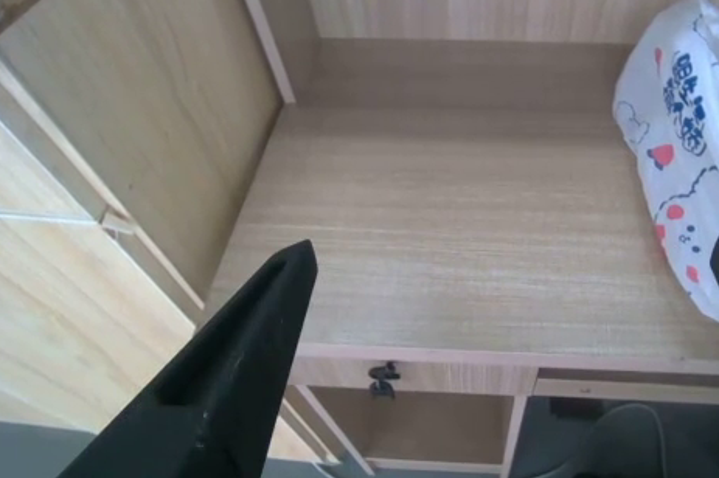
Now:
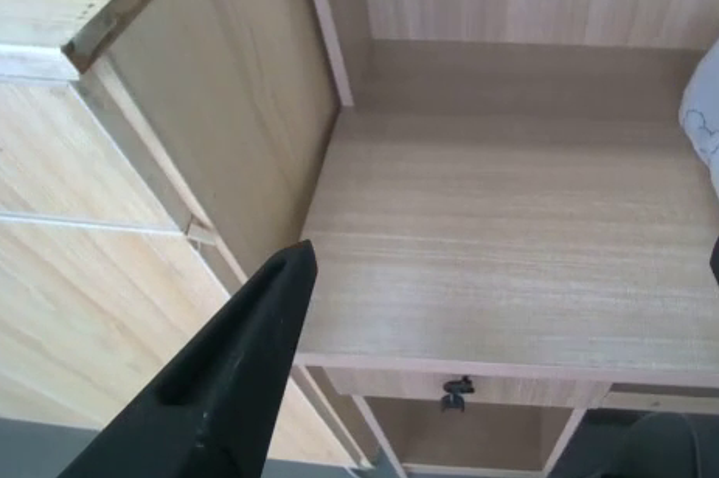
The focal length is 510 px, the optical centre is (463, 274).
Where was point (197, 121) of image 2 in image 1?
[108, 114]
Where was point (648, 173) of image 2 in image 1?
[578, 164]
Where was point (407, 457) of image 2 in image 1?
[370, 451]
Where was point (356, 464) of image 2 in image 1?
[321, 459]
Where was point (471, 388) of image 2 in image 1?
[396, 374]
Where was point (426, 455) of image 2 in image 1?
[390, 449]
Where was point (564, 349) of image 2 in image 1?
[480, 334]
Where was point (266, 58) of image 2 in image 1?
[190, 54]
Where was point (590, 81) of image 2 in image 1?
[530, 76]
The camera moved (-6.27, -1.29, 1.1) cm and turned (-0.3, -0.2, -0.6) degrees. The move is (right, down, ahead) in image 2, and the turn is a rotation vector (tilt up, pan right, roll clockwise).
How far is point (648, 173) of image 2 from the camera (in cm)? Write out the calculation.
Match in image 1: (578, 164)
Lens distortion: small
With the camera's turn undone = (578, 164) rotated by (0.3, 0.2, 0.6) degrees = (581, 162)
Disparity in x = 581 - 648 = -67 px
Pixels from centre = 581 - 463 = 118 px
Depth = (focal length · move right - pixels from centre · move ahead) / disparity = (510 · (-6.27) - 118 · 1.1) / (-67) = (-3197.7 - 129.8) / (-67) = -3327.5 / (-67) = 49.7 cm
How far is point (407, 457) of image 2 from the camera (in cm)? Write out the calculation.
Match in image 1: (370, 451)
Lens distortion: small
With the camera's turn undone = (370, 451) rotated by (0.3, 0.2, 0.6) degrees = (370, 447)
Disparity in x = 370 - 407 = -37 px
Pixels from centre = 370 - 463 = -93 px
Depth = (focal length · move right - pixels from centre · move ahead) / disparity = (510 · (-6.27) - (-93) · 1.1) / (-37) = (-3197.7 - (-102.3)) / (-37) = -3095.4 / (-37) = 83.7 cm
